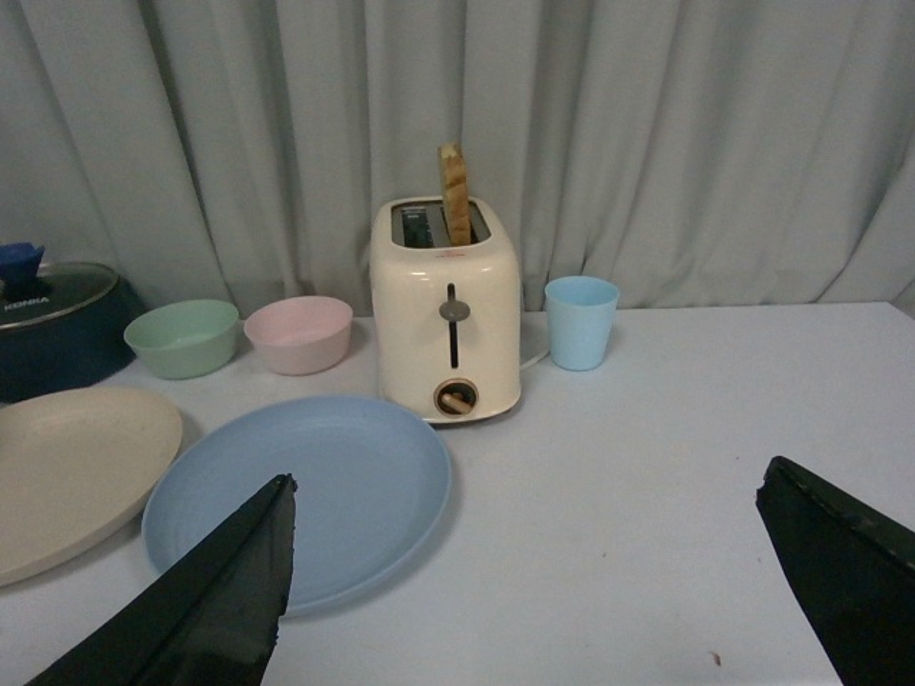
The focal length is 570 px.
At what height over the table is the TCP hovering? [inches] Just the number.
10.4

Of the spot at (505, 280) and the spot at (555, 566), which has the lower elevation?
spot at (555, 566)

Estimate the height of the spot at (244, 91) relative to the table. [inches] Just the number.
10.8

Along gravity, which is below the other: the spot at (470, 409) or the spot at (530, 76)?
spot at (470, 409)

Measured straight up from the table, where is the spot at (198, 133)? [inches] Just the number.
9.2

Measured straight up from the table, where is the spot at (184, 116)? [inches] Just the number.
9.8

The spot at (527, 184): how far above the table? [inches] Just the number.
6.7

